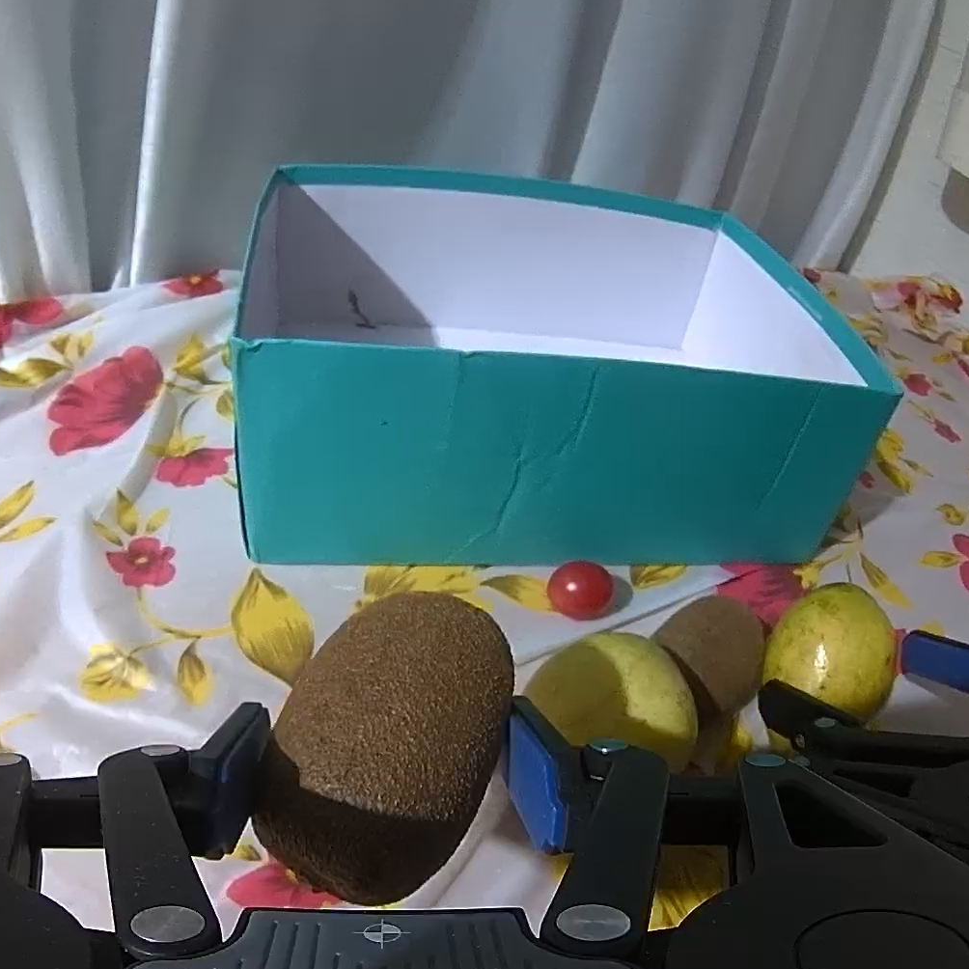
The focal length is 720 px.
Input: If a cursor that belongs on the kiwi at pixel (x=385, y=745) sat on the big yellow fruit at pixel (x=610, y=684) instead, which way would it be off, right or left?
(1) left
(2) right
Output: (2)
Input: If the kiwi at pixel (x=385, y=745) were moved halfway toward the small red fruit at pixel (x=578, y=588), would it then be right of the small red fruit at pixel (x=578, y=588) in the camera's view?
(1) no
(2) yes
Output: (1)
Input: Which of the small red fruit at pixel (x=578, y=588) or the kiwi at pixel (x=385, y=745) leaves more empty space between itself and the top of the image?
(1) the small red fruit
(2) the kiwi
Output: (2)
